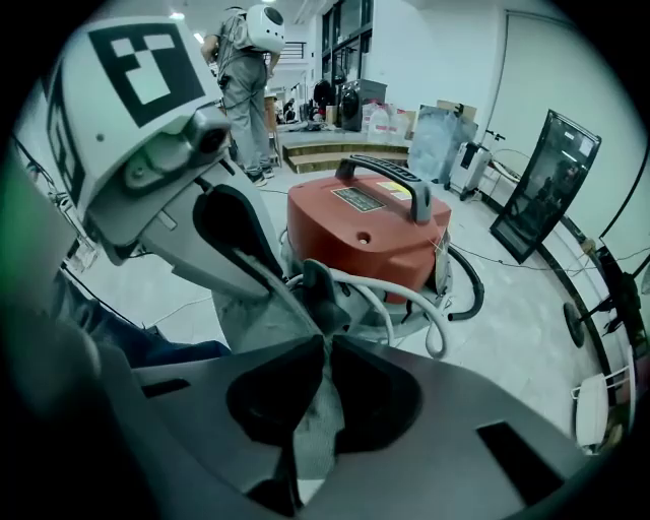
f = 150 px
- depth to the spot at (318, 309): 0.13 meters.
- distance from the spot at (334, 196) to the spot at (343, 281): 0.10 meters.
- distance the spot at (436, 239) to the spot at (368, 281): 0.10 meters.
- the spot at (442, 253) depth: 0.16 meters.
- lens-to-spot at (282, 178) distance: 1.31 meters.
